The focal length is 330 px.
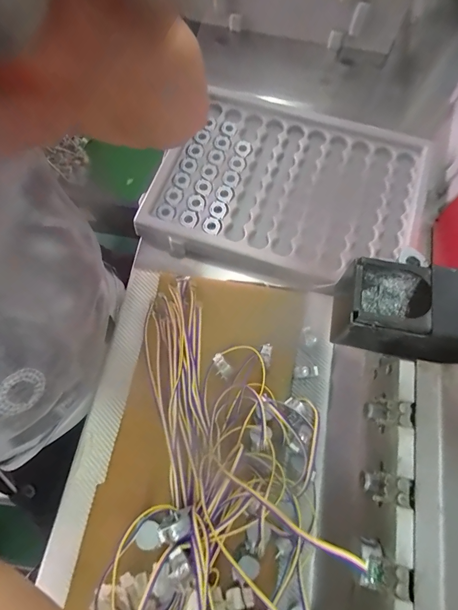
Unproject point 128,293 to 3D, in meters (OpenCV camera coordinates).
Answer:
(-0.131, -0.015, 0.428)

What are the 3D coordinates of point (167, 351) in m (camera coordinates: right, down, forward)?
(-0.074, 0.056, 0.400)

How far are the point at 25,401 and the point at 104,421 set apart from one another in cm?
17.4

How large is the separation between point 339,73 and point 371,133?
26.6 centimetres

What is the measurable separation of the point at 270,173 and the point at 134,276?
0.273 m

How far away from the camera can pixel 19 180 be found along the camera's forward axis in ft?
0.681

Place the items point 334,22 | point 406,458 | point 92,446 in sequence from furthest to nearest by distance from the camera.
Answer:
point 334,22 > point 92,446 > point 406,458

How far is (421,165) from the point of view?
536mm

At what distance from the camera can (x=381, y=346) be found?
259mm

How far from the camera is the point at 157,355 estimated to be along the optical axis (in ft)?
1.307

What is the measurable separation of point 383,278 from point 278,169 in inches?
13.41

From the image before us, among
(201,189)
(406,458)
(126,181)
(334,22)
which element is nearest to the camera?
(406,458)

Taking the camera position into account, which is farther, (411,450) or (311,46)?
(311,46)

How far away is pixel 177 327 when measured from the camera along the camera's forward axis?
0.406 metres

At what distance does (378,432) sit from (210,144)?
18.96 inches

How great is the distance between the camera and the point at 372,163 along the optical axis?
542 mm

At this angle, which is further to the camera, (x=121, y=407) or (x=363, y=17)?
(x=363, y=17)

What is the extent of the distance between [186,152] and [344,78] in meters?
0.425

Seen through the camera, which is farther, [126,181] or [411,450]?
[126,181]

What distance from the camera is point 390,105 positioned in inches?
24.64

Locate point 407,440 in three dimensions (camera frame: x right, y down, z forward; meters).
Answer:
(0.109, 0.083, 0.202)

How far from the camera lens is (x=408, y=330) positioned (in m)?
0.227

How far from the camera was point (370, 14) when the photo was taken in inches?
24.47
